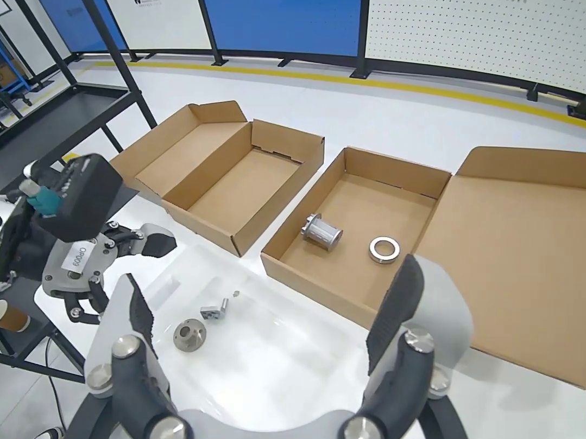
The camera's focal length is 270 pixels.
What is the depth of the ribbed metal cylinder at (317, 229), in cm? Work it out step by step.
True span ~ 6.4 cm
Edge pixels: (305, 223), (338, 241)
Span in pixels = sqrt((338 - 305)**2 + (241 - 223)**2) = 38 px
Distance = focal length * true span / span in pixels = 270 * 6.4 / 38 = 45.5 cm
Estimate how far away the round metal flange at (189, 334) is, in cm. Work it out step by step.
True span ~ 5.0 cm
Edge pixels: (179, 324), (201, 346)
Span in pixels = sqrt((201 - 179)**2 + (346 - 324)**2) = 31 px
Distance = focal length * true span / span in pixels = 270 * 5.0 / 31 = 43.5 cm
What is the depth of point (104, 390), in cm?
7.3
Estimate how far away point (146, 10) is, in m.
2.12
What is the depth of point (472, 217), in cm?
37.4
